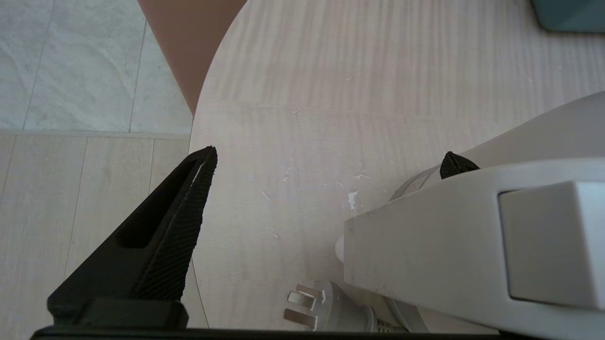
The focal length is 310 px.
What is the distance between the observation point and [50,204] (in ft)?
3.064

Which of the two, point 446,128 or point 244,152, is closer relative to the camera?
point 244,152

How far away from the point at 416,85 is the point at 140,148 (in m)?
0.977

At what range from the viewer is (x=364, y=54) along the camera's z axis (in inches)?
10.47

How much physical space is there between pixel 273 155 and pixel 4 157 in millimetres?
1163

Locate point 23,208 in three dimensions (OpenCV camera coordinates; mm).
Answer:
(-853, 104, 924)

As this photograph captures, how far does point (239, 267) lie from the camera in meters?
0.206

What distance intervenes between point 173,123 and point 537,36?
1.003 m

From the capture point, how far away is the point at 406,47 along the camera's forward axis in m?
0.275

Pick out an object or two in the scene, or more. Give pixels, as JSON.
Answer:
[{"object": "white handle", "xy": [449, 236]}]

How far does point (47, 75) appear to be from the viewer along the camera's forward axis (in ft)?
3.377

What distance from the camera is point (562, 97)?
0.951 ft

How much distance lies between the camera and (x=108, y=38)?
109.3cm

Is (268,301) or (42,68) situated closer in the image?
(268,301)

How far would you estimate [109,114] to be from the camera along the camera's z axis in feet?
3.352

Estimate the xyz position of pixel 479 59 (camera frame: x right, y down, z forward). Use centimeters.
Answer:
(16.3, -10.8, 28.5)

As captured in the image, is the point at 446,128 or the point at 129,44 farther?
the point at 129,44

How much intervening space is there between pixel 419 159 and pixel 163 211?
20.8 cm
